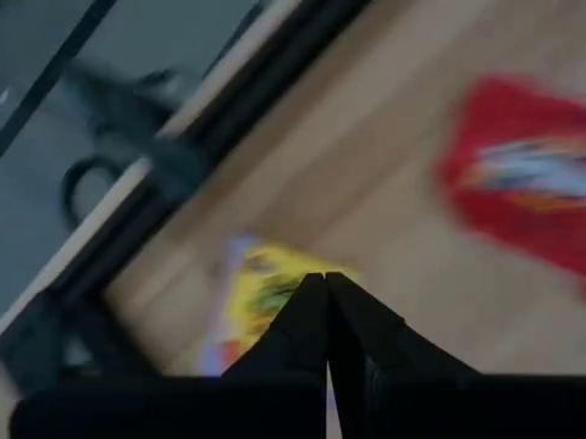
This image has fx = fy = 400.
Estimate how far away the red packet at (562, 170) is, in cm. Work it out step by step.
Physical span ~ 6.3 cm
Endpoints: (538, 256), (582, 105)
Apparent span = sqrt((582 - 538)**2 + (256 - 105)**2) = 157 px
Depth = focal length * physical span / apparent span = 400 * 6.3 / 157 = 16.1 cm
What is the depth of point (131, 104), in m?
0.210
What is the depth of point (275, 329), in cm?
7.2
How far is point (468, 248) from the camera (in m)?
0.177
